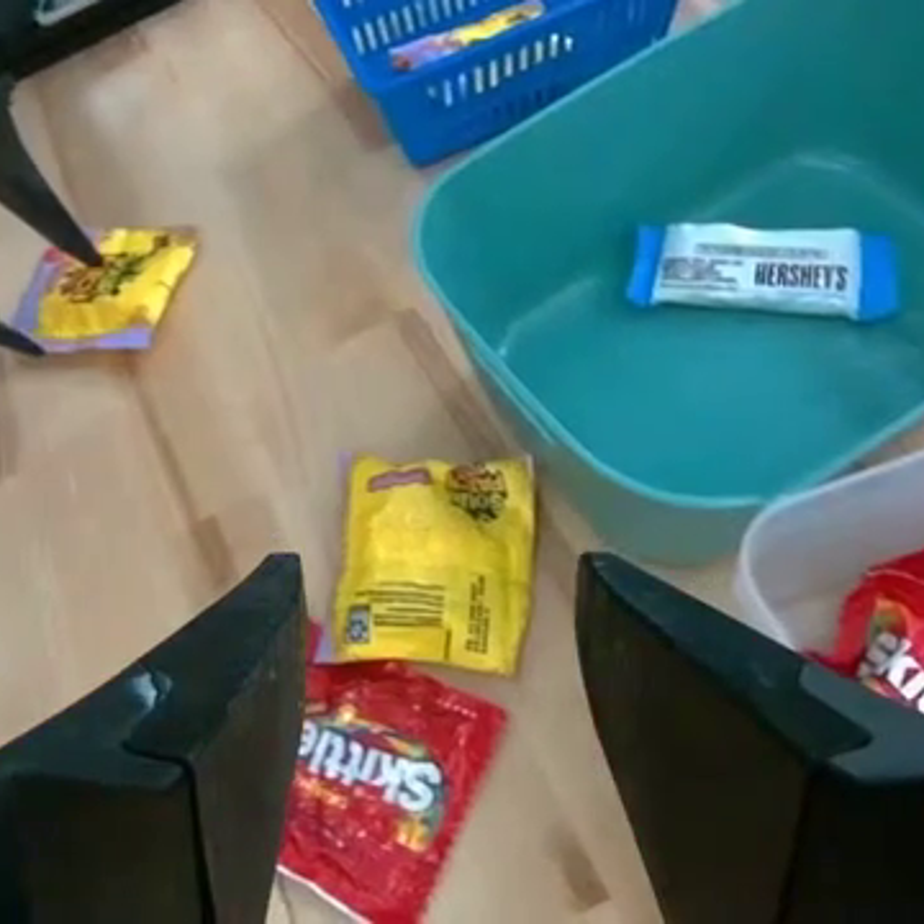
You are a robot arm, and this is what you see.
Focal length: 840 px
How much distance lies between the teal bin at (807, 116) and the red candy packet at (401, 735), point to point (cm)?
27.5 cm
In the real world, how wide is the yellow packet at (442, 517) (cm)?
6.3 cm
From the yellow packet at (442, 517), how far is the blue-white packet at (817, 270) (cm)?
16.0 cm
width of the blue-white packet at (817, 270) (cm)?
2.9 cm
